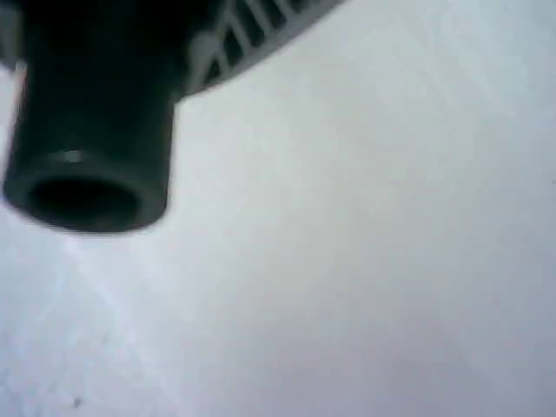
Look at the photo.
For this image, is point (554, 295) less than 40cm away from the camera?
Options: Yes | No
Yes
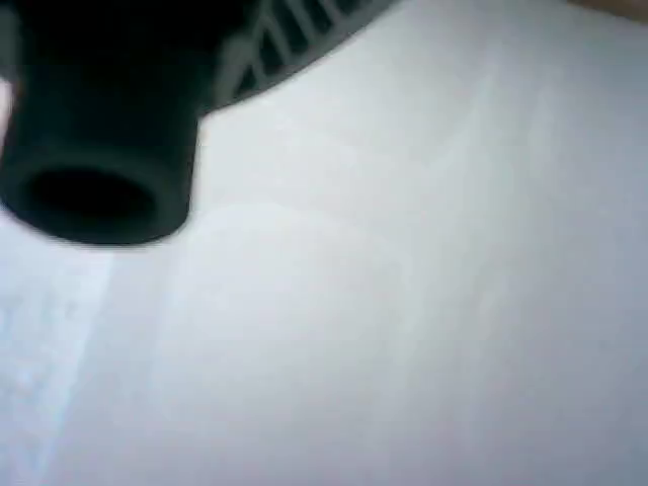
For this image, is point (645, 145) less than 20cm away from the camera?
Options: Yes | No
No
